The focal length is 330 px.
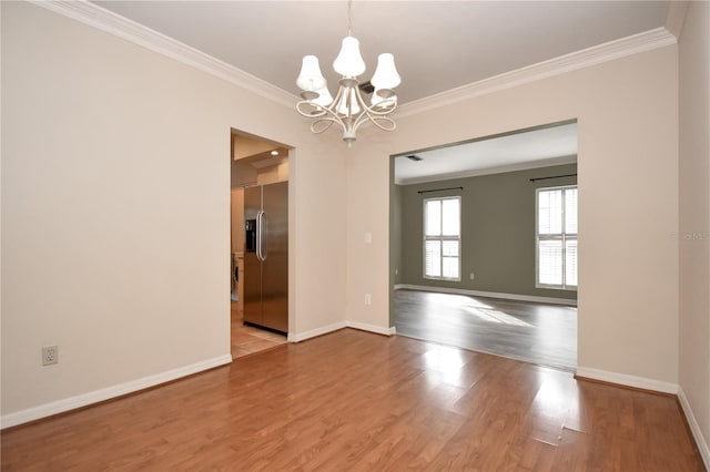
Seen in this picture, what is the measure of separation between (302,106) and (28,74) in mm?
2232

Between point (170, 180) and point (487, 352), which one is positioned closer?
point (170, 180)

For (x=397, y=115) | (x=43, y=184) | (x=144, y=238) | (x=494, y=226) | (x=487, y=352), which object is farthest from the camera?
(x=494, y=226)

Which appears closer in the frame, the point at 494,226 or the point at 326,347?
the point at 326,347

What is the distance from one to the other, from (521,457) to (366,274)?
2.67 meters

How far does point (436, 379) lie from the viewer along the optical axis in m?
2.69

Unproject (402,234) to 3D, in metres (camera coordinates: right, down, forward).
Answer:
(1.25, -0.04, 8.70)

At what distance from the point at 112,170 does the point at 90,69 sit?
2.29 ft

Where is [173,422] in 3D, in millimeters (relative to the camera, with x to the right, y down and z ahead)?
(-1127, 1161, 2041)

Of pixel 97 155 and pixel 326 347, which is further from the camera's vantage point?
pixel 326 347

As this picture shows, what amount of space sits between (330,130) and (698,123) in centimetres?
328

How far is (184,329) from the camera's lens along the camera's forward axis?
9.07 ft

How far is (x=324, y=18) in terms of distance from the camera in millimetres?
2359

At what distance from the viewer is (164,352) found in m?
2.63

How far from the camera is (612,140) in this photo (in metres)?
2.66

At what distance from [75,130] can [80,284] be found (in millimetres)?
1042

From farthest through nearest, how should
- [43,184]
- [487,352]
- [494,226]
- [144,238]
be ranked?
1. [494,226]
2. [487,352]
3. [144,238]
4. [43,184]

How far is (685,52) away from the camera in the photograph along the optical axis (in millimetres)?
2238

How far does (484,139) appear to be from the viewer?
3.43 meters

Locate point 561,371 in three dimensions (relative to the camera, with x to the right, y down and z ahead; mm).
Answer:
(1814, 1192, 2881)

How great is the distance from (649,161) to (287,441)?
3215 millimetres

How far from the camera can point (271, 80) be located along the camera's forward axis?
330 cm

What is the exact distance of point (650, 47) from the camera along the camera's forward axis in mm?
2537
